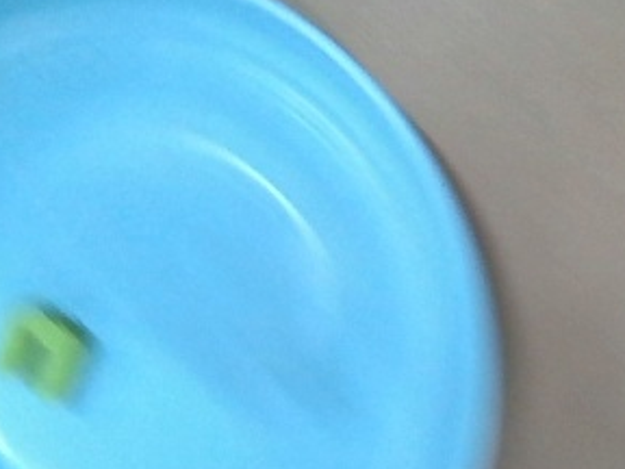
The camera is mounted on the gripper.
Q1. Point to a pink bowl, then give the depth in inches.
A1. No pink bowl in view, so I can't say.

Q2. How far into the scene is the blue plate at pixel (254, 100), counting from the camera? Give it in inches.
A2. 8.6 inches

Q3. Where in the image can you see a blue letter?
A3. I can't spot any blue letter.

Q4. Work out how far point (122, 246) is from point (44, 294). Give it in inches.
A4. 1.1 inches

